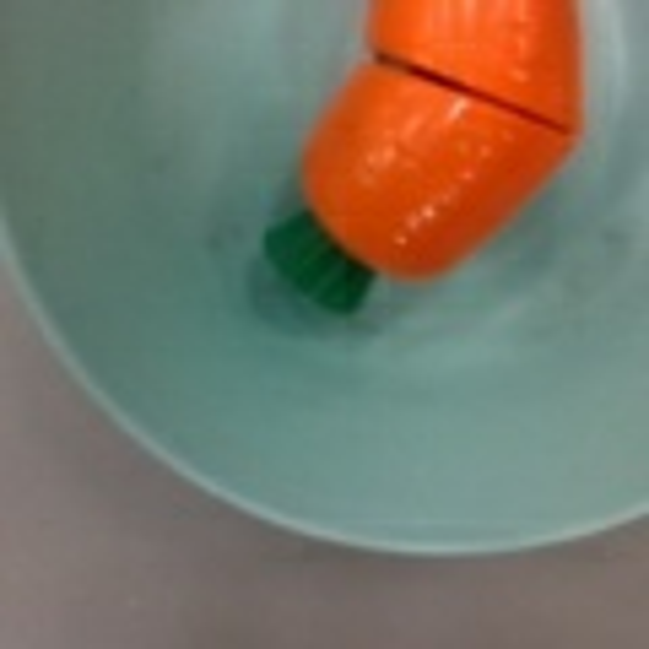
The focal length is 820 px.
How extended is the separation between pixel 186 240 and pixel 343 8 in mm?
51

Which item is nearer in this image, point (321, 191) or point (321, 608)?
point (321, 191)

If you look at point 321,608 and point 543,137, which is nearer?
point 543,137

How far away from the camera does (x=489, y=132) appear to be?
122 mm

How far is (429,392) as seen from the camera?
6.21 inches

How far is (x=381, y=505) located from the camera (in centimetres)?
13.6

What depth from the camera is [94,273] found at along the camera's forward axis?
0.126 m

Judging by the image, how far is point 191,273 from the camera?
0.148 metres

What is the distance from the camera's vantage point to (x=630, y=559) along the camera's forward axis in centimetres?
19.9

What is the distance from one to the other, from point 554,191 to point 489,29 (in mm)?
48

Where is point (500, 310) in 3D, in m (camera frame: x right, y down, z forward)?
(0.030, -0.008, 0.164)

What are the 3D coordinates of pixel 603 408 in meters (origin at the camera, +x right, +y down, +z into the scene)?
(0.045, 0.010, 0.147)

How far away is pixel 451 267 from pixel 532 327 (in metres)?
0.030

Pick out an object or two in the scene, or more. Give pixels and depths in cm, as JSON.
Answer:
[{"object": "bowl floor", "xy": [202, 408], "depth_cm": 13.4}, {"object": "carrot", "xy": [446, 148], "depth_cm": 12.3}]

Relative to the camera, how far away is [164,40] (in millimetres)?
140

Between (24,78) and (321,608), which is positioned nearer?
(24,78)

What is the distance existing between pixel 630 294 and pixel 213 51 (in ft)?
0.290

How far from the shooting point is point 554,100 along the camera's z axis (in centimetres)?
12.3
